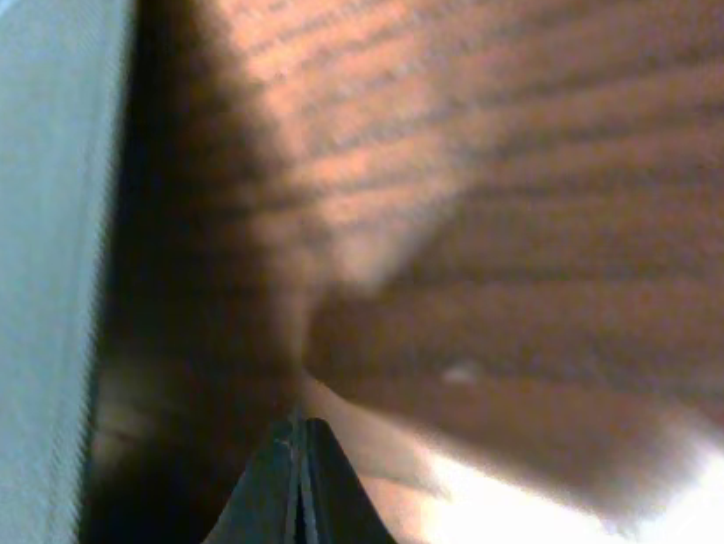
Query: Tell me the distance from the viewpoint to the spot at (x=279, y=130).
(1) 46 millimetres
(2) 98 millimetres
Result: 2
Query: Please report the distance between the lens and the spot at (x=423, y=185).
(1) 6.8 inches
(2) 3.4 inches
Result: 2
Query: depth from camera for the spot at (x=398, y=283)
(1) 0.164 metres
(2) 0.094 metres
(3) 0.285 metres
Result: 2
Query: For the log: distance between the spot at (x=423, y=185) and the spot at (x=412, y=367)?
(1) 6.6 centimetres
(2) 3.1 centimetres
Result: 2
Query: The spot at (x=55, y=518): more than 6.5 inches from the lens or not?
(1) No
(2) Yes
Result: 1
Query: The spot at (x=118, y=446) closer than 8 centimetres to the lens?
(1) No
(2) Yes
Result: 1
